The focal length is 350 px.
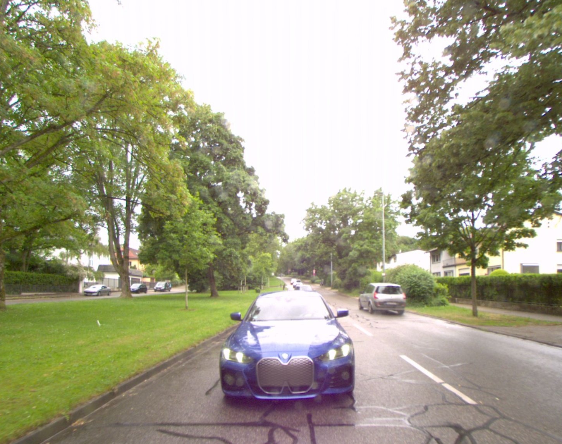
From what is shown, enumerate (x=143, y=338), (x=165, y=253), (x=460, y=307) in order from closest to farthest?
(x=143, y=338) < (x=460, y=307) < (x=165, y=253)

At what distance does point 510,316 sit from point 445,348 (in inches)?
378

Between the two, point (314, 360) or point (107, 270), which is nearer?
point (314, 360)

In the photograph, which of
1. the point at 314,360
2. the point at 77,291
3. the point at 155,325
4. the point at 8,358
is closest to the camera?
the point at 314,360

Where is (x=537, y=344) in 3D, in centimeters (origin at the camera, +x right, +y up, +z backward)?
(703, -327, -887)

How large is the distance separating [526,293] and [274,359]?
58.9 feet

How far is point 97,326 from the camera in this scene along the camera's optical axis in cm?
1162

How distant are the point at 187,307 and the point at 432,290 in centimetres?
1484

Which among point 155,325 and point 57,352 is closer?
point 57,352

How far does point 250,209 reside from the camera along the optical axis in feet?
105

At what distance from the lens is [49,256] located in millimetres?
54187

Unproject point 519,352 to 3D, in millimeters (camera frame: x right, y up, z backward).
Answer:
(5850, -3139, -7939)

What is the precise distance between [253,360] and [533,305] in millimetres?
18148

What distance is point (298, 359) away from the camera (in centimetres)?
430

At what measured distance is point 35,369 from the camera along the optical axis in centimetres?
605

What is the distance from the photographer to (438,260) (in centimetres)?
5318

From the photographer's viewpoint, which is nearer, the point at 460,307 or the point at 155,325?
the point at 155,325

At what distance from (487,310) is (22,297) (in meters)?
36.7

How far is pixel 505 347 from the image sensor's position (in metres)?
8.57

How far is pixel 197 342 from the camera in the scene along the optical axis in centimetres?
930

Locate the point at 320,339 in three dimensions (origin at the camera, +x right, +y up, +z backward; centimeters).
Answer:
(56, -162, -466)

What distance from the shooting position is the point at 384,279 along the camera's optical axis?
2711cm

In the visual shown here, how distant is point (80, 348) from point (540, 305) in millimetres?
18734
